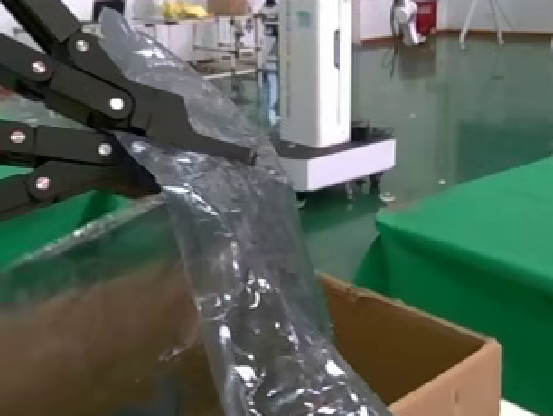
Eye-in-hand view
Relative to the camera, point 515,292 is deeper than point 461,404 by 56.8 centimetres.
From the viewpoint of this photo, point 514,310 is 100.0 centimetres away.
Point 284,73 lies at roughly 321.2 centimetres from the camera.
